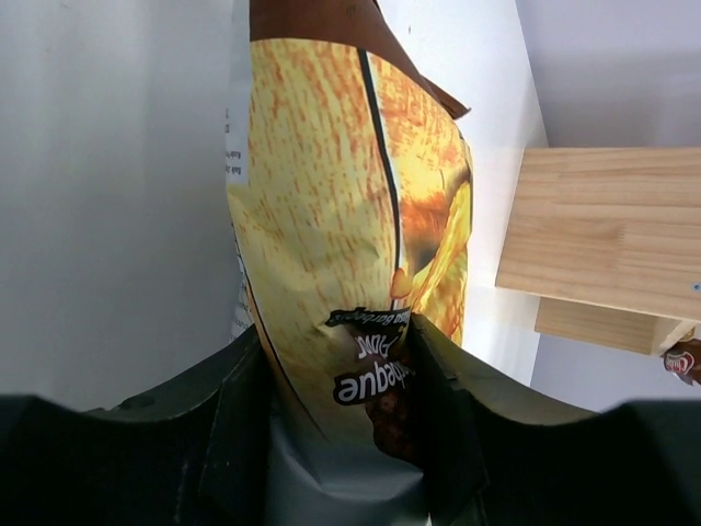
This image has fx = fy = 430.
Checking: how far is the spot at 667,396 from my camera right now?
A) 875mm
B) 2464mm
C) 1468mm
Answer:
A
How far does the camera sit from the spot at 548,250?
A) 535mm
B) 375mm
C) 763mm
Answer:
A
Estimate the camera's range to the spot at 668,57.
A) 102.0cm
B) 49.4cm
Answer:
B
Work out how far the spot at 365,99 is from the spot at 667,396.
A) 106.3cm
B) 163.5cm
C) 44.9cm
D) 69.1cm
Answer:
A
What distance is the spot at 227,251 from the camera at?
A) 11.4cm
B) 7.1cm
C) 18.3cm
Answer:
C
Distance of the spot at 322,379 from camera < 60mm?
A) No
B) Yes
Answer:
A
